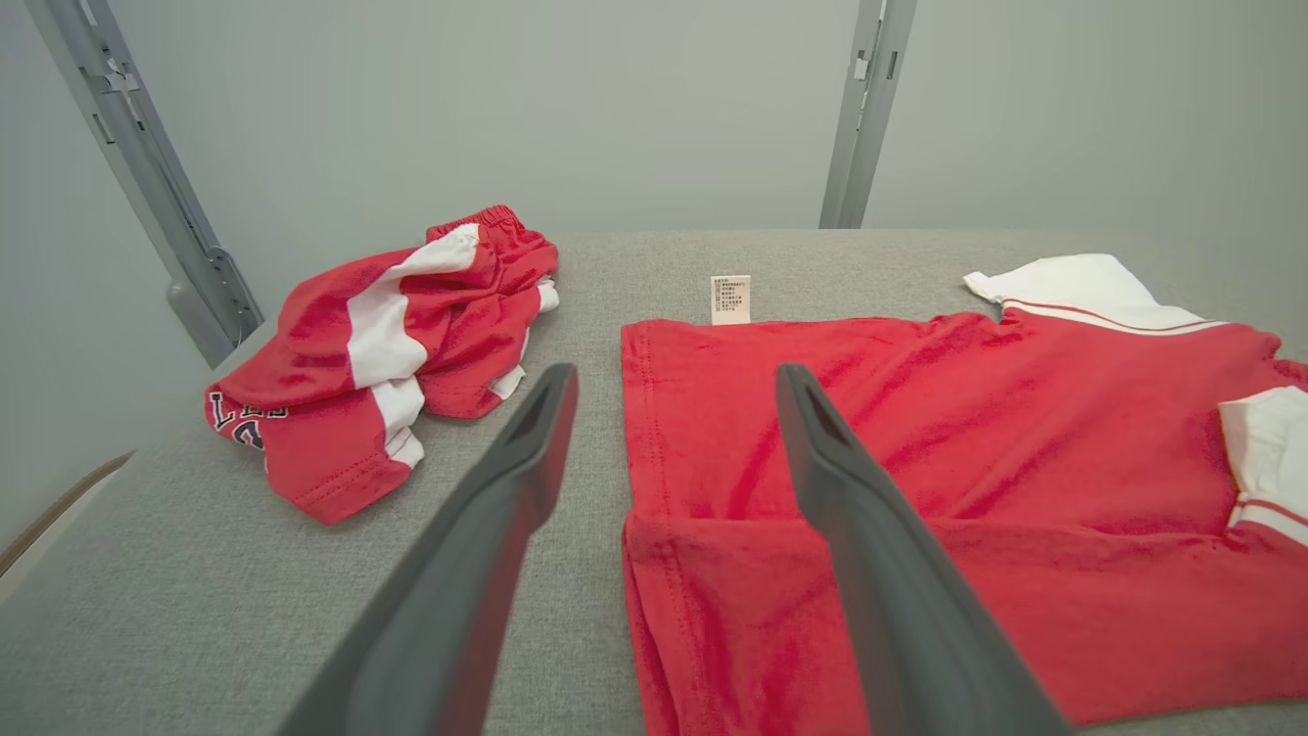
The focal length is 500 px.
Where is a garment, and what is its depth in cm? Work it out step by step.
Position in the image: (396, 340)
Edge pixels: (330, 271), (447, 415)
Span in pixels = √((447 − 330)² + (415 − 271)²) = 186 px
Actual span ≈ 10.0 cm
Distance from the camera = focal length × actual span / span in pixels = 500 × 10.0 / 186 = 26.9 cm
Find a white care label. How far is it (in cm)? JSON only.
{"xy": [729, 305], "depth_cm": 32.0}
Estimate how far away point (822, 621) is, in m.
0.181
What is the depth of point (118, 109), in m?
0.592
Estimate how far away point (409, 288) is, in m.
0.287
